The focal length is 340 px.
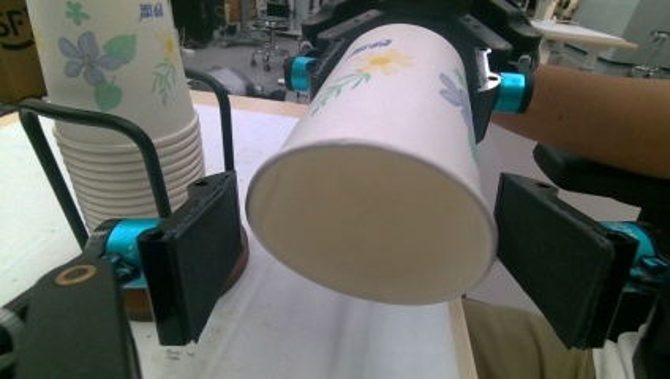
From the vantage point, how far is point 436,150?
77 millimetres

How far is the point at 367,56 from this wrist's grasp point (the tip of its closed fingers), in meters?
0.052

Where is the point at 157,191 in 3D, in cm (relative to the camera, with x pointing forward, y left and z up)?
(16.8, 8.8, -0.1)

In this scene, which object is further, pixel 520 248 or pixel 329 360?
pixel 329 360

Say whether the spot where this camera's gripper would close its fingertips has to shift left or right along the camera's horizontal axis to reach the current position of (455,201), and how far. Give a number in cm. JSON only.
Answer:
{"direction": "right", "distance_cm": 1.8}

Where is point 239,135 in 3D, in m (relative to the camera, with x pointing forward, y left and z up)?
(0.450, 0.126, 0.072)

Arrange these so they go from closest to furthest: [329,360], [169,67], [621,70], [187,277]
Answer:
[187,277] < [169,67] < [329,360] < [621,70]

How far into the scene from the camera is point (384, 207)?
0.281ft

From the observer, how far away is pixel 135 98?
0.537ft

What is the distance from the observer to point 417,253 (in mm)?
94

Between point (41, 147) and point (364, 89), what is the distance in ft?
0.580

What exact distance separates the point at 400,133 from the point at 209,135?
16.06 inches

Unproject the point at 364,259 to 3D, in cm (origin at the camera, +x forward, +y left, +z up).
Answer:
(10.0, -0.8, -2.0)

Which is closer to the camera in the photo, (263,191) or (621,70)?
(263,191)

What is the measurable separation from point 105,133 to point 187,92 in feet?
0.161

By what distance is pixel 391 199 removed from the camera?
0.084m

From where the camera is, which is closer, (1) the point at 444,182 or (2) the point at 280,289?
(1) the point at 444,182

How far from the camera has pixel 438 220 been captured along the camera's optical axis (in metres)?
0.084

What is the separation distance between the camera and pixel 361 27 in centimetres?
15.8

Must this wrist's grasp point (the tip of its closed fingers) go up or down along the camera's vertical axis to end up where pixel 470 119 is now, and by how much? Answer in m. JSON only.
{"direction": "up", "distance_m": 0.029}

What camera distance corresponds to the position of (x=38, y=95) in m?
2.094

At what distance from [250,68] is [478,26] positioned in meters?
3.138

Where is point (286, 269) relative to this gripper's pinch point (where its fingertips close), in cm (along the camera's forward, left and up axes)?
(14.2, 4.6, -5.2)

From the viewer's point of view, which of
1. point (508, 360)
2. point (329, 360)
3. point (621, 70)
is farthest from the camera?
point (621, 70)

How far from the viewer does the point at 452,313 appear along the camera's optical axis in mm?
235

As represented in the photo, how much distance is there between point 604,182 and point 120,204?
0.382 metres

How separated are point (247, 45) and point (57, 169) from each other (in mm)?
3810
